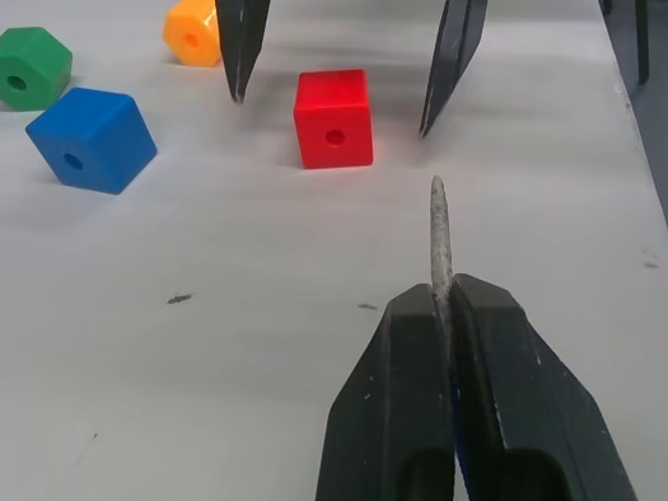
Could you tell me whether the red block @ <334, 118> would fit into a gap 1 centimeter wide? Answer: No.
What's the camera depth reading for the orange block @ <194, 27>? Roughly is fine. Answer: The orange block @ <194, 27> has a depth from the camera of 25 centimeters.
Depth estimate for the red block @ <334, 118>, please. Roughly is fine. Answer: The distance between the lens and the red block @ <334, 118> is 19 centimeters.
